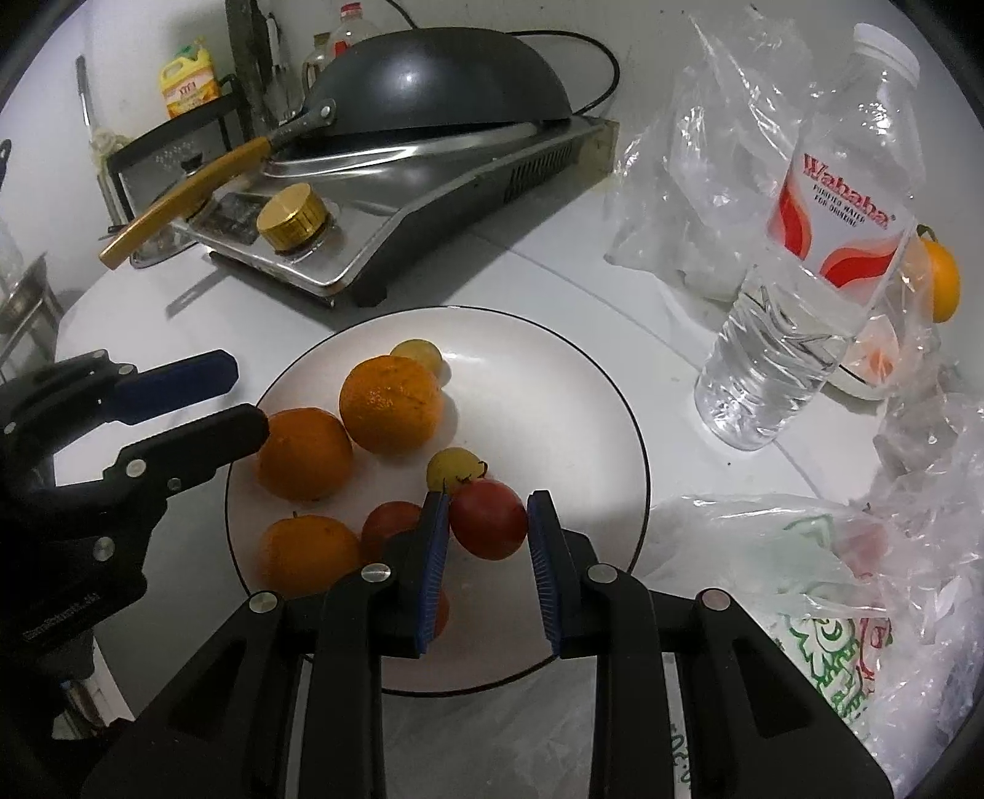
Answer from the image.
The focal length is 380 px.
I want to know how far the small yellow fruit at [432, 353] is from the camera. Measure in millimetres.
181 mm

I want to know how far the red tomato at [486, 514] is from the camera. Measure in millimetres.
115 mm

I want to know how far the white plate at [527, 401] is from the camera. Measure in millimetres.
181 mm

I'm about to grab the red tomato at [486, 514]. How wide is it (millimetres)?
27 mm

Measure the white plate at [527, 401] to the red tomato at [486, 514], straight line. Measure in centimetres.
7.8 cm

